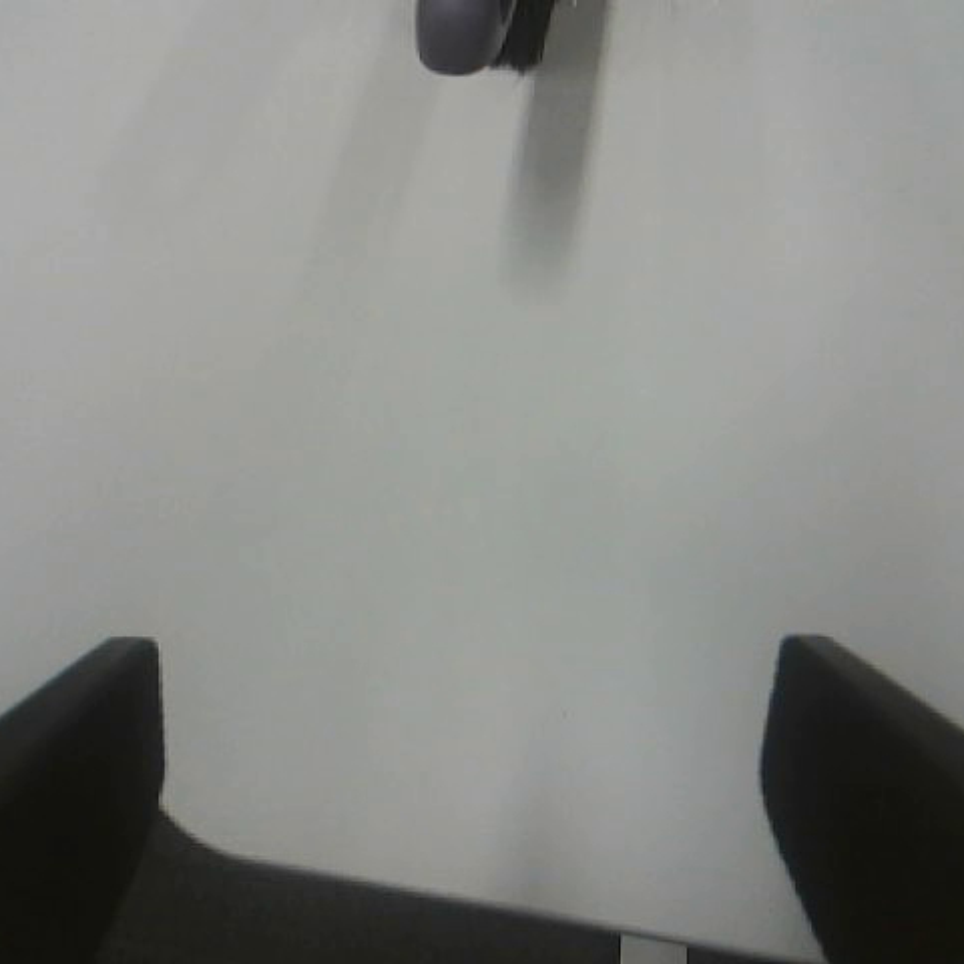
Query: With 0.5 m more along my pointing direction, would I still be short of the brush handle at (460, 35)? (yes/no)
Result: No
